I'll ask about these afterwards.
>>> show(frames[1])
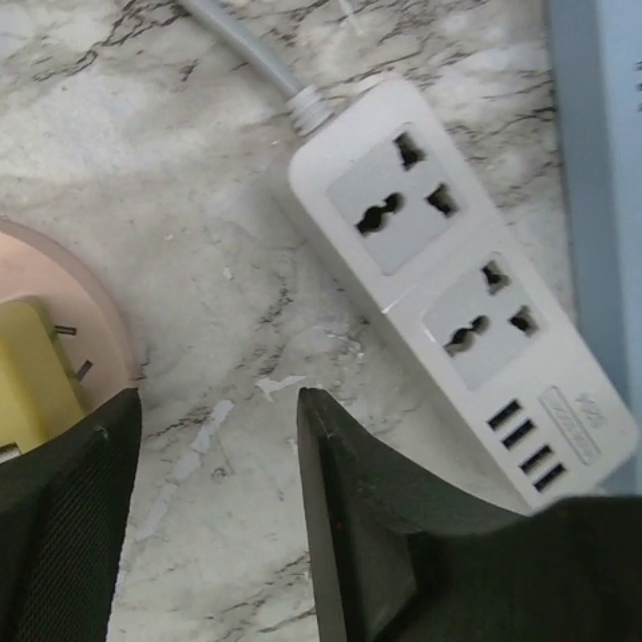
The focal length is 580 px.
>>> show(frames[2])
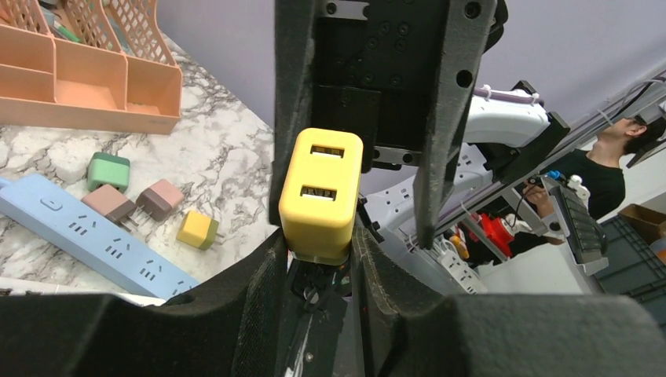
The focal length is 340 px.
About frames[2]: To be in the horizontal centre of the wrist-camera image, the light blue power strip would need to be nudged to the right.
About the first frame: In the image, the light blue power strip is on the right.
